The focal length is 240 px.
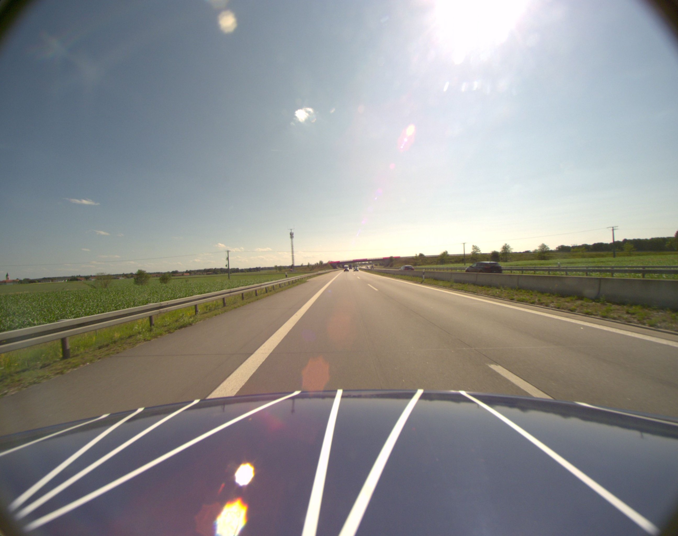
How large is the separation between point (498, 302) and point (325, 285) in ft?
48.3

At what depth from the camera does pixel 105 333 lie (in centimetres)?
492

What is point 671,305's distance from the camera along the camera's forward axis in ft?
19.5

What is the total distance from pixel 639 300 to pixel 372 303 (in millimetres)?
8048

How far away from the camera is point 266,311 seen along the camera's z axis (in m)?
9.57

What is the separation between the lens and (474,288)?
45.4 feet

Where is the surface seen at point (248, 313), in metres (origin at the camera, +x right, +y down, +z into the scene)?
(-3.49, 1.64, 9.05)

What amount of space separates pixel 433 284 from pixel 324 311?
12.3 meters

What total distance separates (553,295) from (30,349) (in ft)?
46.7

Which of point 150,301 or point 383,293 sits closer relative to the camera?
point 383,293

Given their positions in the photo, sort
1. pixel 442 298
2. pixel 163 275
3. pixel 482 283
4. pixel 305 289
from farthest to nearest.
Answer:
pixel 163 275 → pixel 305 289 → pixel 482 283 → pixel 442 298

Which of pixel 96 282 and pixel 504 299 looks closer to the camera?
pixel 504 299

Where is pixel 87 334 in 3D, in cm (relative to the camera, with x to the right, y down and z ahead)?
(-488, 124, 460)

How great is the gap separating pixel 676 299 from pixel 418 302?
22.2ft

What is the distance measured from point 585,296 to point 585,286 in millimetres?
330

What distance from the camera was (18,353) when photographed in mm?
3593

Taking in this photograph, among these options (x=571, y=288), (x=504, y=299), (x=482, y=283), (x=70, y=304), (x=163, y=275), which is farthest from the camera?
(x=163, y=275)

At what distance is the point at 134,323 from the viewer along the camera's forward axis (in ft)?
18.4

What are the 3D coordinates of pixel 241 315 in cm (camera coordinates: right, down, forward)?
(-364, 164, 880)

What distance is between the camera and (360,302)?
35.8 ft

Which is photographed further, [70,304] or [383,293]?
[70,304]

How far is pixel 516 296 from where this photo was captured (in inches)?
407

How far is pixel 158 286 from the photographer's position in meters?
53.2
